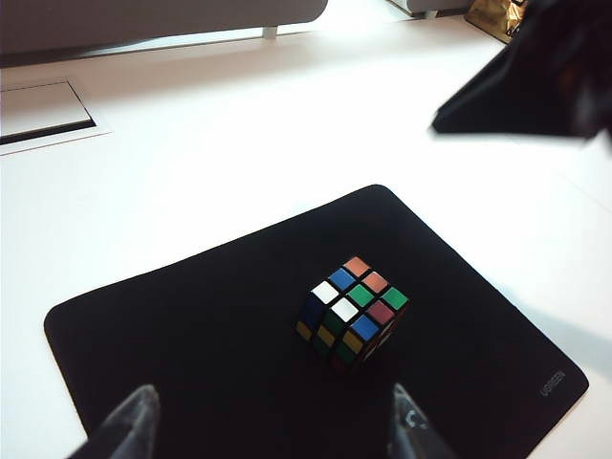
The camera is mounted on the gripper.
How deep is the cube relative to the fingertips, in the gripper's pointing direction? 179 mm
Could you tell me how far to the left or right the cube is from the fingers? 34 mm right
